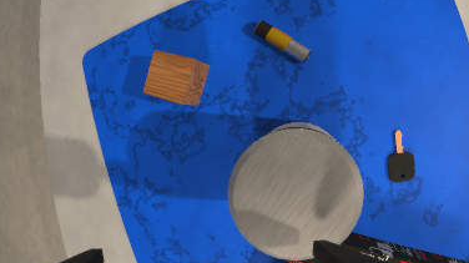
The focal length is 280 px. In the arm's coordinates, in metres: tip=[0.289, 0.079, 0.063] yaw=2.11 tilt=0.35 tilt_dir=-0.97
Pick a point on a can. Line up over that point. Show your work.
Can: at (294, 191)
Where the gripper would land: (257, 183)
Error right in the picture ≈ 0.038 m
Error up in the picture ≈ 0.026 m (as if seen from straight overhead; perspective puts the point's pixel below the landing spot)
Picture right, in the arm's axes = (cos(yaw), sin(yaw)) = (cos(2.11), sin(2.11)) = (-0.513, 0.858)
Picture up, in the arm's axes = (-sin(yaw), cos(yaw)) = (-0.858, -0.513)
Move = error right × picture right + error up × picture up = 0.038 × (-0.513, 0.858) + 0.026 × (-0.858, -0.513) = (-0.042, 0.019) m
Goal = tip + move = (0.289, 0.079) + (-0.042, 0.019) = (0.247, 0.098) m
Distance to move = √((-0.042)² + 0.019²) = 0.046 m
Lined up to begin with (within 0.02 m)? 0.046 ≥ 0.02, so no
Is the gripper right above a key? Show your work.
Key: at (401, 162)
Where the gripper would land: (257, 183)
Error right in the picture ≈ 0.132 m
Error up in the picture ≈ 0.024 m
Picture right, in the arm's axes = (cos(yaw), sin(yaw)) = (cos(2.11), sin(2.11)) = (-0.513, 0.858)
Picture up, in the arm's axes = (-sin(yaw), cos(yaw)) = (-0.858, -0.513)
Move = error right × picture right + error up × picture up = 0.132 × (-0.513, 0.858) + 0.024 × (-0.858, -0.513) = (-0.088, 0.101) m
Goal = tip + move = (0.289, 0.079) + (-0.088, 0.101) = (0.201, 0.180) m
Distance to move = √((-0.088)² + 0.101²) = 0.134 m
Lined up (within 0.02 m)? 0.134 ≥ 0.02, so no
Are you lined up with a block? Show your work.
Block: at (176, 77)
Where the gripper would land: (257, 183)
Error right in the picture ≈ -0.059 m
Error up in the picture ≈ 0.096 m
Picture right, in the arm's axes = (cos(yaw), sin(yaw)) = (cos(2.11), sin(2.11)) = (-0.513, 0.858)
Picture up, in the arm's axes = (-sin(yaw), cos(yaw)) = (-0.858, -0.513)
Move = error right × picture right + error up × picture up = -0.059 × (-0.513, 0.858) + 0.096 × (-0.858, -0.513) = (-0.052, -0.100) m
Goal = tip + move = (0.289, 0.079) + (-0.052, -0.100) = (0.237, -0.021) m
Distance to move = √((-0.052)² + (-0.100)²) = 0.113 m
Lined up (within 0.02 m)? 0.113 ≥ 0.02, so no
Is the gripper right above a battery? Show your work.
Battery: at (282, 41)
Where the gripper would land: (257, 183)
Error right in the picture ≈ 0.026 m
Error up in the picture ≈ 0.125 m
Picture right, in the arm's axes = (cos(yaw), sin(yaw)) = (cos(2.11), sin(2.11)) = (-0.513, 0.858)
Picture up, in the arm's axes = (-sin(yaw), cos(yaw)) = (-0.858, -0.513)
Move = error right × picture right + error up × picture up = 0.026 × (-0.513, 0.858) + 0.125 × (-0.858, -0.513) = (-0.121, -0.042) m
Goal = tip + move = (0.289, 0.079) + (-0.121, -0.042) = (0.168, 0.037) m
Distance to move = √((-0.121)² + (-0.042)²) = 0.128 m
Lined up (within 0.02 m)? 0.128 ≥ 0.02, so no
